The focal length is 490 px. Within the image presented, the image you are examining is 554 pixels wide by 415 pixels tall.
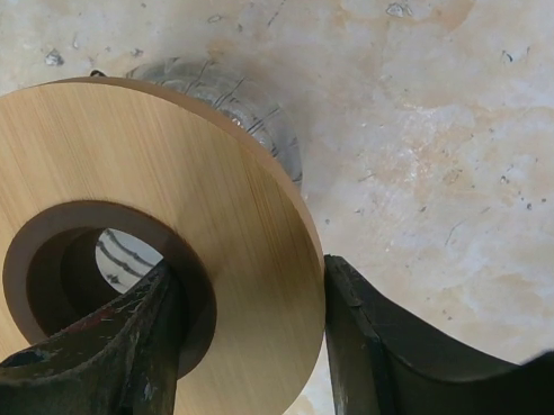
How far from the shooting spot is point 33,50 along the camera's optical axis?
243mm

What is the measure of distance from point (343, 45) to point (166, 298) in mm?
167

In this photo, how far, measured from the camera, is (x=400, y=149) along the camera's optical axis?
248 mm

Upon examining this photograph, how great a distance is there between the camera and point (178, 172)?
0.12m

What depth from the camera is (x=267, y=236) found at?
4.89 inches

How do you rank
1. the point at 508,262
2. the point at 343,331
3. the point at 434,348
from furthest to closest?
the point at 508,262
the point at 343,331
the point at 434,348

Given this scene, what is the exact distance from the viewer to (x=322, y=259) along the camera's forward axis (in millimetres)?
136

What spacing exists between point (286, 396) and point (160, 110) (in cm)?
8.7

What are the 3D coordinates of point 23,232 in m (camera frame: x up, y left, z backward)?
(-0.007, 0.068, -0.129)

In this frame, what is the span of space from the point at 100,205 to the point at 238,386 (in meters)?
0.07

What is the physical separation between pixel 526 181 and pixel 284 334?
17.8 cm

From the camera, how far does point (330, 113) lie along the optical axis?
0.24 metres

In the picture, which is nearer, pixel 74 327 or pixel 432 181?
pixel 74 327

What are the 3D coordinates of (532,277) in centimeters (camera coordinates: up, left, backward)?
(-3.8, -14.0, -26.8)

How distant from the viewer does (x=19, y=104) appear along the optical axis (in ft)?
0.38

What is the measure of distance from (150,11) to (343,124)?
110 millimetres

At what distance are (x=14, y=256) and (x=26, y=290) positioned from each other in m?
0.01

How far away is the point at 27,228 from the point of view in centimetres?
12.8

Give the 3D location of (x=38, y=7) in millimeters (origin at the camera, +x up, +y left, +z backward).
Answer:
(99, 118, -235)

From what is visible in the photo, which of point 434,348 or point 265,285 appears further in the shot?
point 265,285

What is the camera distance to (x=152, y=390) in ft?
0.31

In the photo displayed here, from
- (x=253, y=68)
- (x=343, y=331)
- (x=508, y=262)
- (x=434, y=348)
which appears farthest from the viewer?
(x=508, y=262)
